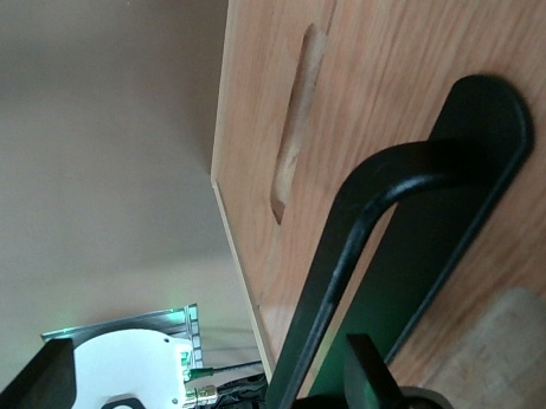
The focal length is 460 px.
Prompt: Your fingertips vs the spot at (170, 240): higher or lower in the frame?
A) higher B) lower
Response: B) lower

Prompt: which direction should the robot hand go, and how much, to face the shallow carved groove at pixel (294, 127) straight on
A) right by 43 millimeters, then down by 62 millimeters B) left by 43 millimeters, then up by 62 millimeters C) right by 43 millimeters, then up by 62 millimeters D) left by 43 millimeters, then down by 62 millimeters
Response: C) right by 43 millimeters, then up by 62 millimeters

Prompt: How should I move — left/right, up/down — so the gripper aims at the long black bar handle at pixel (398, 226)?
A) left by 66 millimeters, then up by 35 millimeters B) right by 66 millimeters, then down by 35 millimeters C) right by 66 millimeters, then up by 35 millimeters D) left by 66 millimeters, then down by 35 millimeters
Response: C) right by 66 millimeters, then up by 35 millimeters

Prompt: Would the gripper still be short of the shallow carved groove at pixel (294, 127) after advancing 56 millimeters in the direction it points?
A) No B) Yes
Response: B) Yes

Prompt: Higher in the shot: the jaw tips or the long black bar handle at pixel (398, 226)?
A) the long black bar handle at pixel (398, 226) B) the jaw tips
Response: A) the long black bar handle at pixel (398, 226)

